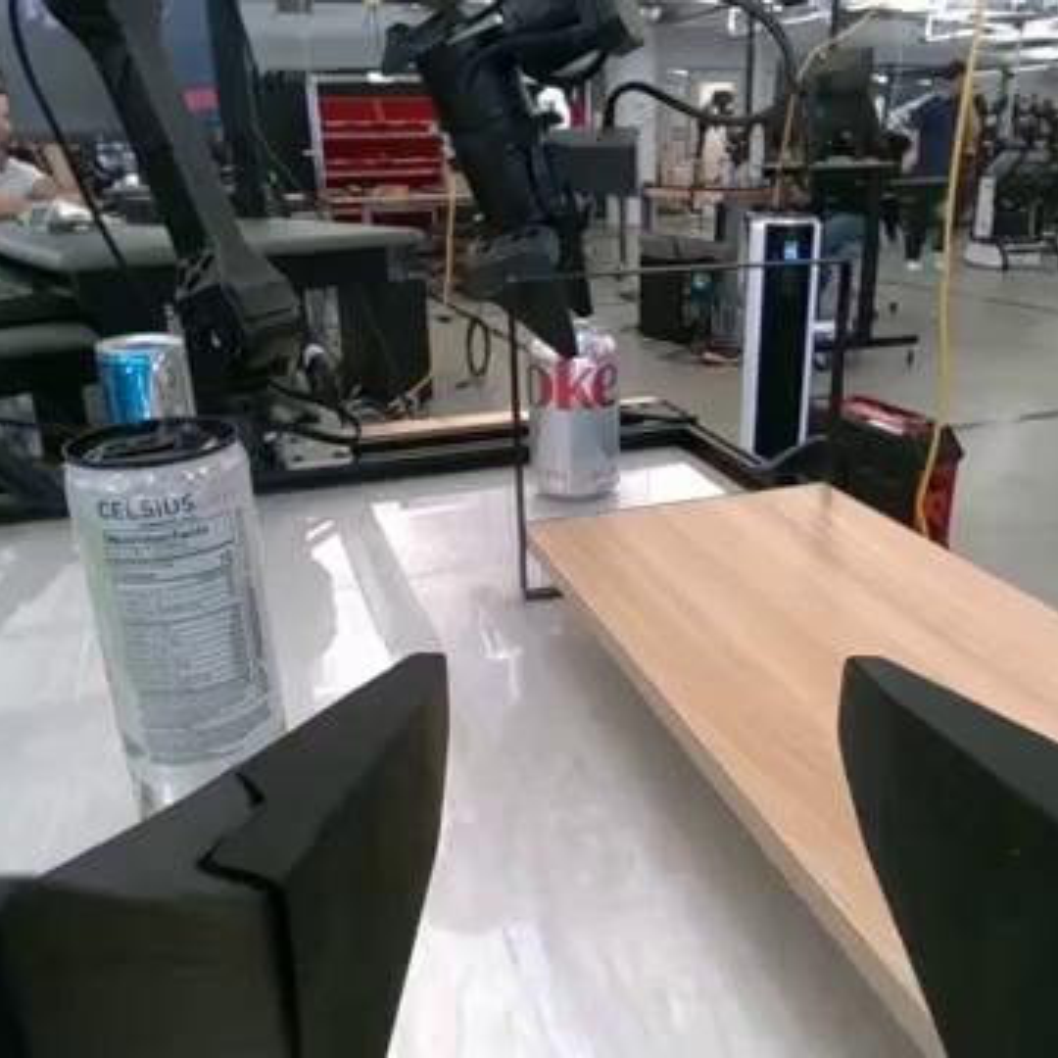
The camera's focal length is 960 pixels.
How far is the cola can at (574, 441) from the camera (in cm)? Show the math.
Real size ~ 9.6 cm
Opposite edges: (570, 360), (578, 498)
Size in pixels = sqrt((578 - 570)**2 + (498 - 360)**2) = 138 px
Depth = focal length * real size / size in pixels = 960 * 9.6 / 138 = 66.8 cm
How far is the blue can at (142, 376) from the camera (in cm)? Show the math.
Real size ~ 4.9 cm
Opposite edges: (101, 381), (186, 372)
Size in pixels = sqrt((186 - 101)**2 + (381 - 372)**2) = 85 px
Depth = focal length * real size / size in pixels = 960 * 4.9 / 85 = 55.3 cm
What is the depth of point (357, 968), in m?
0.074
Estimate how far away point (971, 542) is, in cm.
267.7
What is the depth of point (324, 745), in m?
0.080
